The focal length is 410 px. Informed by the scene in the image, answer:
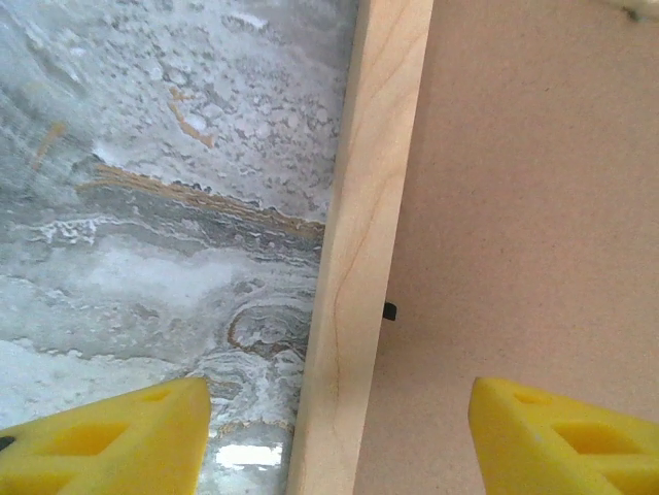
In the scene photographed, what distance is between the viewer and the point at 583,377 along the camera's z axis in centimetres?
13.4

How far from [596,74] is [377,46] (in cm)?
7.6

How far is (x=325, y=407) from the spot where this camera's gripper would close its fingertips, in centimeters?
1.0

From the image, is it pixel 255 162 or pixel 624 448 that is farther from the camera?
pixel 255 162

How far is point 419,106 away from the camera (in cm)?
11.2

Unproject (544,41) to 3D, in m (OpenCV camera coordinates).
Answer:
(0.062, -0.061, 0.118)

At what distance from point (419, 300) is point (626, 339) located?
0.08 metres

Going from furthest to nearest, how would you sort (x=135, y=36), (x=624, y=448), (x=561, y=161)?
(x=561, y=161) → (x=135, y=36) → (x=624, y=448)

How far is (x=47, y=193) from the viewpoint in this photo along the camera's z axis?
9.6 cm

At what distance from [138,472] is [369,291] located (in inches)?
2.34

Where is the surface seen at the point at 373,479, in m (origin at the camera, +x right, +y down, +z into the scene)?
(0.012, 0.070, 0.121)

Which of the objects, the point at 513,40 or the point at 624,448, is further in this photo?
the point at 513,40

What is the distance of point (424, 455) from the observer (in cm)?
12.4

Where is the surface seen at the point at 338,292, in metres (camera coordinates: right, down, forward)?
(0.001, 0.011, 0.098)

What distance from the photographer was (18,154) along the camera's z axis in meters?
0.09

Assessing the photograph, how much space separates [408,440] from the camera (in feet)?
0.40

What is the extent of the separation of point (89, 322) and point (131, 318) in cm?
1.0

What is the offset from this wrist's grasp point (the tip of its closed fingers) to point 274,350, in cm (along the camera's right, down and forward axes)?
(-1.8, -0.7, 1.8)

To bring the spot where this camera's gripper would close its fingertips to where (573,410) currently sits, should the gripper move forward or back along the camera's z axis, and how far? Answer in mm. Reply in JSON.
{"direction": "back", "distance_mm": 21}

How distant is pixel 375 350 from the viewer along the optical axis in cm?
10.2

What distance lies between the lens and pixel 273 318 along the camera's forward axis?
11.0 cm

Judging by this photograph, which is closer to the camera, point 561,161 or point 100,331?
point 100,331

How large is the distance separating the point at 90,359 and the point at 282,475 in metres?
0.06

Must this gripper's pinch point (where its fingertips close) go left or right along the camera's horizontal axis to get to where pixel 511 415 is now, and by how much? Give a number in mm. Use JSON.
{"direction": "right", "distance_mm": 31}

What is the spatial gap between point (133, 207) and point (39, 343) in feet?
0.13

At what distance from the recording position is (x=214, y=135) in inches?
4.03

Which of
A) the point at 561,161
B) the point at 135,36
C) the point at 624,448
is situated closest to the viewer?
the point at 624,448
